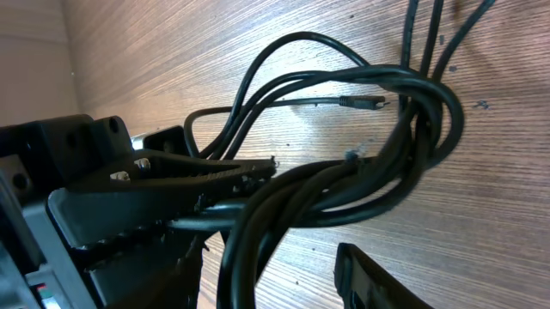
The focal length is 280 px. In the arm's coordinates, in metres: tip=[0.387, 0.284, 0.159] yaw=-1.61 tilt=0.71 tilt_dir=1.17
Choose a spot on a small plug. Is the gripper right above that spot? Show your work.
Small plug: pixel (362, 102)
Spot straight below the gripper: (271, 256)
Error right in the picture ≈ -0.038 m, ignoring height (the point only appears right of the landing spot because of the viewpoint)
Error up in the picture ≈ 0.051 m
Picture right, in the arm's axes = (cos(yaw), sin(yaw)) = (cos(-1.61), sin(-1.61)) = (-0.039, -0.999)
Picture up, in the arm's axes = (-sin(yaw), cos(yaw)) = (0.999, -0.039)
Move = error right × picture right + error up × picture up = -0.038 × (-0.039, -0.999) + 0.051 × (0.999, -0.039) = (0.052, 0.036) m
Goal = tip + move = (0.387, 0.284) + (0.052, 0.036) = (0.439, 0.320) m
Distance to move = √(0.052² + 0.036²) = 0.063 m
Lined up (within 0.02 m)? 0.063 ≥ 0.02, so no
